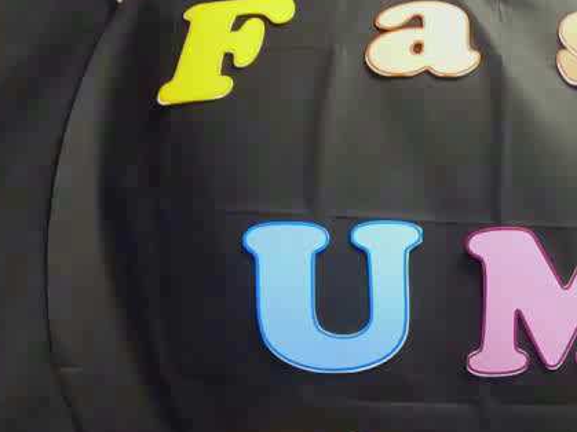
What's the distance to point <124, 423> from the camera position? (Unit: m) 0.86
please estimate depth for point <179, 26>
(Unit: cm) 106
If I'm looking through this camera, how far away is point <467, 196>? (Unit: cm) 75
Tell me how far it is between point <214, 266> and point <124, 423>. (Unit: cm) 47
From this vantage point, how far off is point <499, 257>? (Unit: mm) 709
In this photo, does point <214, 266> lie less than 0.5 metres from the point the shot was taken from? no
